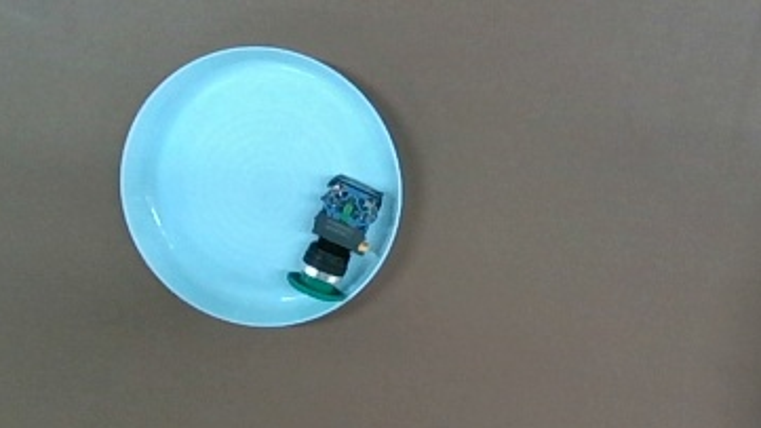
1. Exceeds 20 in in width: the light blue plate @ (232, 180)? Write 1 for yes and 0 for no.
0
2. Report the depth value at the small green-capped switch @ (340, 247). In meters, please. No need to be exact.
0.53 m
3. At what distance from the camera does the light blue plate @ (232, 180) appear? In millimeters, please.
544 mm
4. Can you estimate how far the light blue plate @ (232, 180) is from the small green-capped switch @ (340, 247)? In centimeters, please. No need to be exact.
9 cm
